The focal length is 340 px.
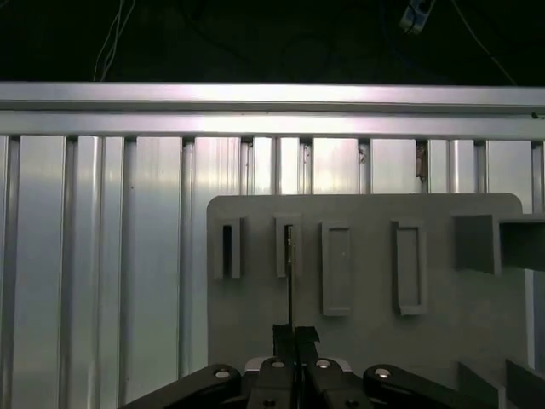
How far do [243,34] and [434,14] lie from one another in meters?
0.620

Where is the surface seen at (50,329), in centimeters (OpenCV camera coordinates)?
(-14.8, 8.0, 22.4)

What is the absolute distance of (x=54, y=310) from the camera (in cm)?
22.4

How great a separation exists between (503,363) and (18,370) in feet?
1.046

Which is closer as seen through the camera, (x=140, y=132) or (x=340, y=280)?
(x=340, y=280)

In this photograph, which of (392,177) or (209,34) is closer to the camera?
(392,177)

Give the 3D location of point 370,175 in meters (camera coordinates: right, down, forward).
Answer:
(0.067, -0.023, 0.228)

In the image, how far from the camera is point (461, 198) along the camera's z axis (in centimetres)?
22.0

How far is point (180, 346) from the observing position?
0.225 metres

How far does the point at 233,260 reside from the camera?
7.68 inches

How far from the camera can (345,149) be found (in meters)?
0.229

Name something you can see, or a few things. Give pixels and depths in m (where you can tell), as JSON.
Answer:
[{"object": "tabletop", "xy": [103, 256], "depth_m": 0.227}, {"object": "tray", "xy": [366, 342], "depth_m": 0.216}, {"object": "ram stick", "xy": [289, 290]}]

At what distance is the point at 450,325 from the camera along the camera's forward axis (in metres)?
0.216

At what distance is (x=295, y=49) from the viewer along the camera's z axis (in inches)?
42.35

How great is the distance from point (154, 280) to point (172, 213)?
0.047 metres

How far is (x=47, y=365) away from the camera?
0.223 meters

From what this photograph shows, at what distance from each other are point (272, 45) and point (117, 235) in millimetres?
1014

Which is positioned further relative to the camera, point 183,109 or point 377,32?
point 377,32
